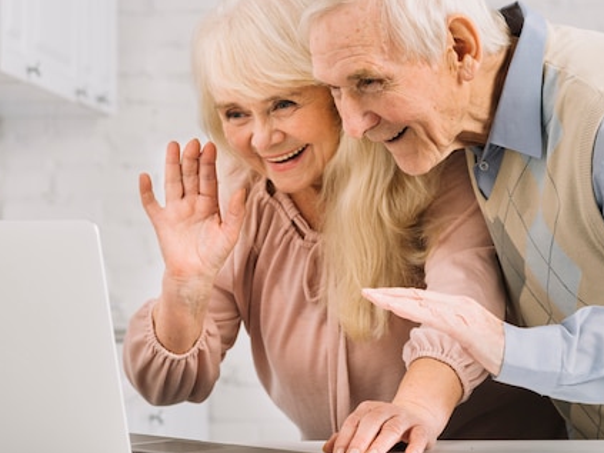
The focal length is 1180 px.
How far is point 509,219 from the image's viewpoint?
1.57 metres

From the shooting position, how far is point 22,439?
1170 mm

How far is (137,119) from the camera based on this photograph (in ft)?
12.5

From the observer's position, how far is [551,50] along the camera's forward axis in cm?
154

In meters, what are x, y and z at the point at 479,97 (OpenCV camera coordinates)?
(0.23, -0.17, 1.55)

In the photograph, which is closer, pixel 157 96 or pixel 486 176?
pixel 486 176

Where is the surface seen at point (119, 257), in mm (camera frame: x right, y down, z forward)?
(-586, 101, 3788)

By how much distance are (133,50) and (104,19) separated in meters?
0.17

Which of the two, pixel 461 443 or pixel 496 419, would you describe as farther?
pixel 496 419

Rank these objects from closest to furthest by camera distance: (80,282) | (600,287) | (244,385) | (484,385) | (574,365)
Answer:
(80,282), (574,365), (600,287), (484,385), (244,385)

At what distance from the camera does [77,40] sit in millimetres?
3406

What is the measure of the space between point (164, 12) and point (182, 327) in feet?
7.22

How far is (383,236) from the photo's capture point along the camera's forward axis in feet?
5.72

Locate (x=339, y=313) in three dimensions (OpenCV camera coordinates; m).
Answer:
(0.06, 0.13, 1.78)

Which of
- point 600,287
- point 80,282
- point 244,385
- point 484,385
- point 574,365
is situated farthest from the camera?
point 244,385

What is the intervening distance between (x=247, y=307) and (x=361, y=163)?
0.36 metres

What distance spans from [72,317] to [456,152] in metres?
0.83

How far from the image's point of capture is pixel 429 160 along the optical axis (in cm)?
156

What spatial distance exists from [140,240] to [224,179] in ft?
6.13

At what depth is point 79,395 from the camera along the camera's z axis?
3.61 ft

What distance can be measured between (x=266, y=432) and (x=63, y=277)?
2682 mm

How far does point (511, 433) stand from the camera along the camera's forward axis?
190cm

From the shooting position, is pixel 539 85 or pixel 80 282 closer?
pixel 80 282
